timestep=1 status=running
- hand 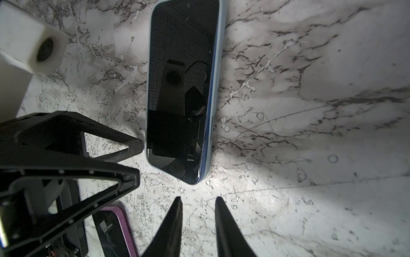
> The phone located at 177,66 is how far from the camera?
13.0 cm
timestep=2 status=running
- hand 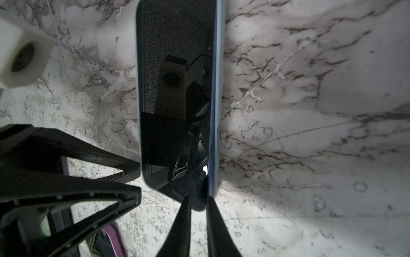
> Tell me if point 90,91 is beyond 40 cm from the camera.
no
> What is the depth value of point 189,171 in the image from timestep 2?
11.7 cm
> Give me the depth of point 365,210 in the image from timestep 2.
7.9 cm
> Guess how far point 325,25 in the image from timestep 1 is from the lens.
9.1 cm
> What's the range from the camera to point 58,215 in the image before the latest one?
9.8 cm
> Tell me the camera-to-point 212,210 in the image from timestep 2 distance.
7.8 cm
